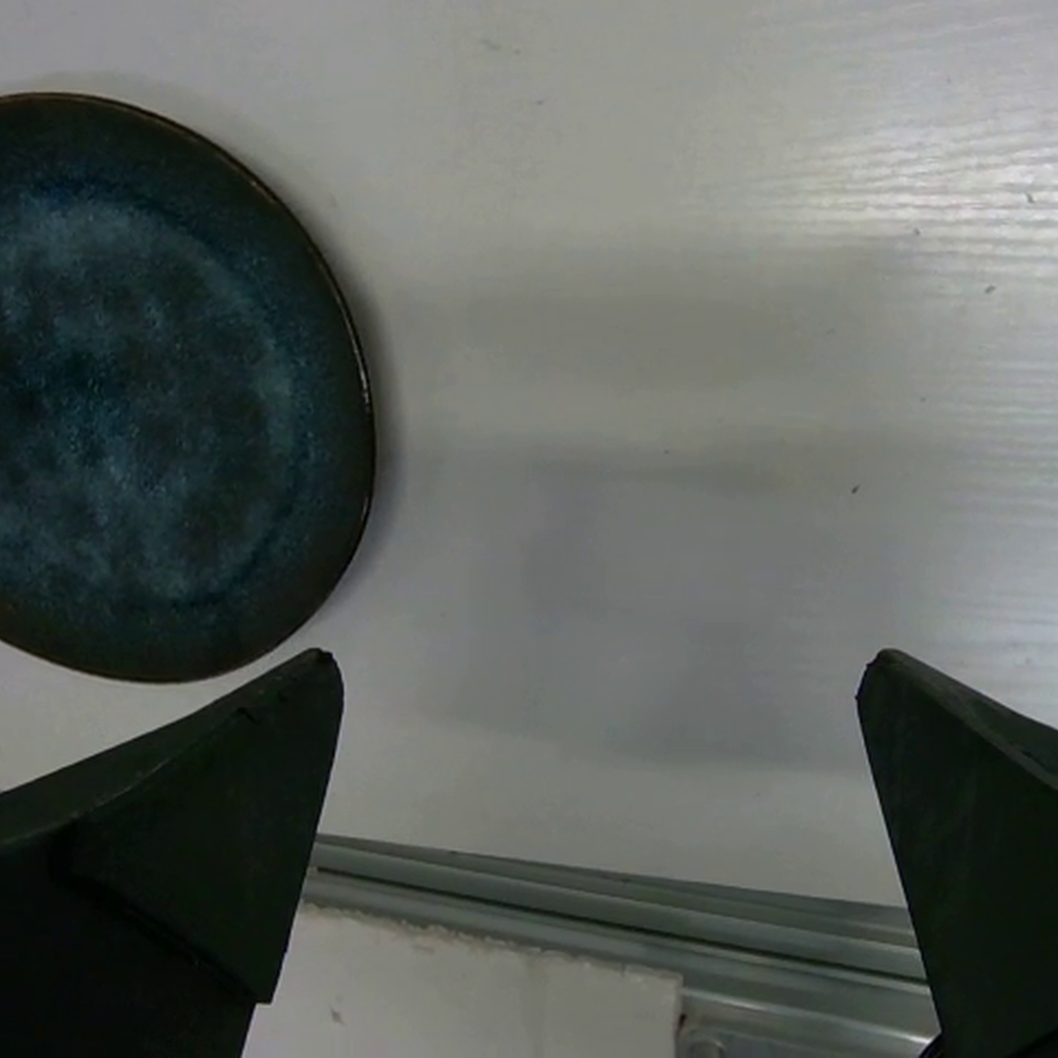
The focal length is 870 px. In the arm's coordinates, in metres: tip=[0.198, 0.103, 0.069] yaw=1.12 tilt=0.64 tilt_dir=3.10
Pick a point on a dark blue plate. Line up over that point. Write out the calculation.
Dark blue plate: pixel (137, 417)
Spot straight below the gripper: (694, 536)
Offset right in the image ≈ -0.163 m
Offset up in the image ≈ 0.027 m
Image right, in the arm's axes = (cos(yaw), sin(yaw)) = (cos(1.12), sin(1.12)) = (0.436, 0.900)
Image up, in the arm's axes = (-sin(yaw), cos(yaw)) = (-0.900, 0.436)
Move = offset right × image right + offset up × image up = -0.163 × (0.436, 0.900) + 0.027 × (-0.900, 0.436) = (-0.095, -0.135) m
New position = tip + move = (0.198, 0.103) + (-0.095, -0.135) = (0.103, -0.032) m
Length of the move = √((-0.095)² + (-0.135)²) = 0.165 m
Lined up before moving (within 0.02 m)? 0.165 ≥ 0.02, so no
